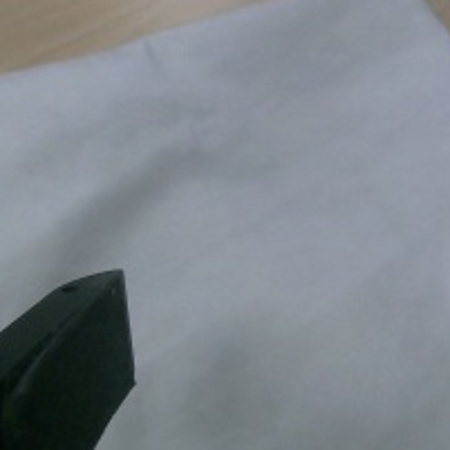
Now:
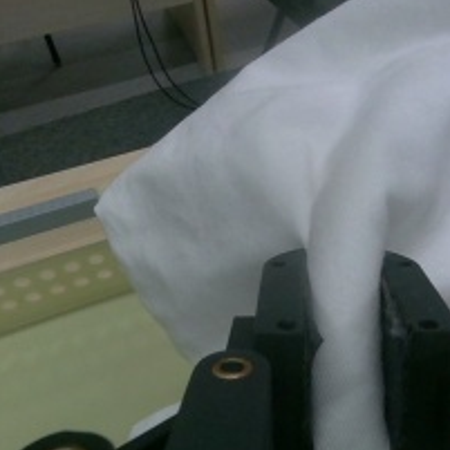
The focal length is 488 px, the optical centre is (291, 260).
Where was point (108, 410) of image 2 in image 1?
out of view
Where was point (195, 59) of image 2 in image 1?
out of view
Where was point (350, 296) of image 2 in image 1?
moved
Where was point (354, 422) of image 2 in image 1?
moved
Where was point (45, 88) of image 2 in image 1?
out of view
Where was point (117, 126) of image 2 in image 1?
out of view
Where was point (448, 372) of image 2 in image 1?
on the gripper
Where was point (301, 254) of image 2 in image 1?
moved
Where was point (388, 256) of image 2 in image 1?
moved
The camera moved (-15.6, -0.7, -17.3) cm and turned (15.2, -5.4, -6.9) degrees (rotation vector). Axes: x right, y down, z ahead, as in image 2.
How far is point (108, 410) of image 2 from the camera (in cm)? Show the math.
In image 1: out of view, so can't triangulate
Depth by eye ≈ 28.5 cm
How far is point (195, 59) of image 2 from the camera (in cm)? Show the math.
In image 1: out of view, so can't triangulate
Depth by eye ≈ 162.8 cm
